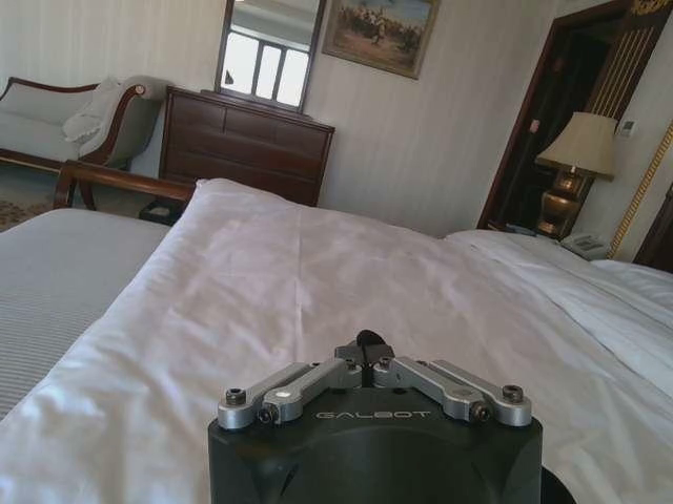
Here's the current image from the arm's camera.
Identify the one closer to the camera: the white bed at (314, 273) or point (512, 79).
The white bed at (314, 273), it seems.
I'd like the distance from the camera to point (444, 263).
128 centimetres, roughly.
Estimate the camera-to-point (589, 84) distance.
About 306 centimetres.
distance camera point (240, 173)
It's roughly 295 centimetres from the lens.
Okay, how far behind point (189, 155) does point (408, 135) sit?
It's 59 centimetres farther away.
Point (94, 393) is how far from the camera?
It's 46 centimetres away.
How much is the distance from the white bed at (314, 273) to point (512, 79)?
325 centimetres
